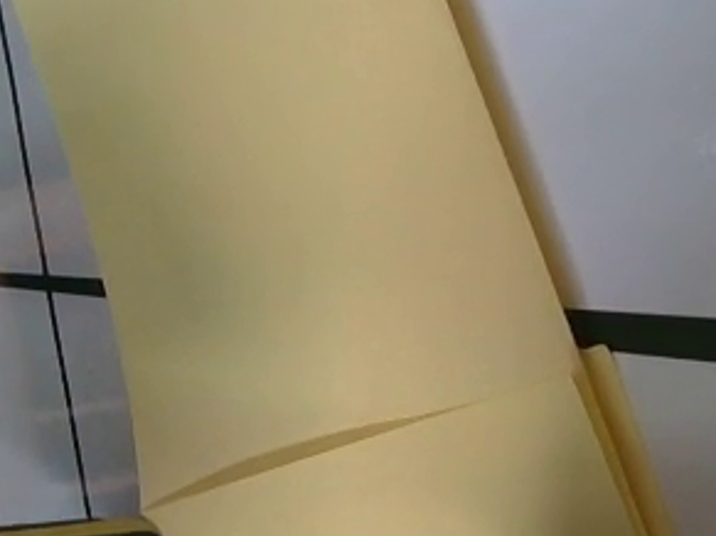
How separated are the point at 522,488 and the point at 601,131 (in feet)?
0.13

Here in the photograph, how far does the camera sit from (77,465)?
0.24m

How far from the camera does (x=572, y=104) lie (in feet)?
0.30

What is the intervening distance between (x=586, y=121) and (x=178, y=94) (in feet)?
0.29

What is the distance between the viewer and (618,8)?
0.08 meters

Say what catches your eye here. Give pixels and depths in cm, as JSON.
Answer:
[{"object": "paper", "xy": [333, 237], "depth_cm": 12.9}]

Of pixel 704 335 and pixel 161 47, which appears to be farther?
pixel 161 47

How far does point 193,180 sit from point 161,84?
1.7 cm

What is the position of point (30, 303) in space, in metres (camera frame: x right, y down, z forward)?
(-0.080, 0.009, 0.254)

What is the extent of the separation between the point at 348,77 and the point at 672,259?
52mm

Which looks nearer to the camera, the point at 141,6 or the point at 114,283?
the point at 141,6

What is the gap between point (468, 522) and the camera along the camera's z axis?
0.374 ft

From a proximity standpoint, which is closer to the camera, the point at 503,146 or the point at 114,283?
the point at 503,146

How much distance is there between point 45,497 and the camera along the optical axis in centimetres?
27.6

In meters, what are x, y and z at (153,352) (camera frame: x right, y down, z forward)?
(-0.037, 0.016, 0.189)

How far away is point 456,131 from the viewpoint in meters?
0.10

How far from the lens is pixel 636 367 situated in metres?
0.09

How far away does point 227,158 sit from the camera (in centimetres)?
15.1
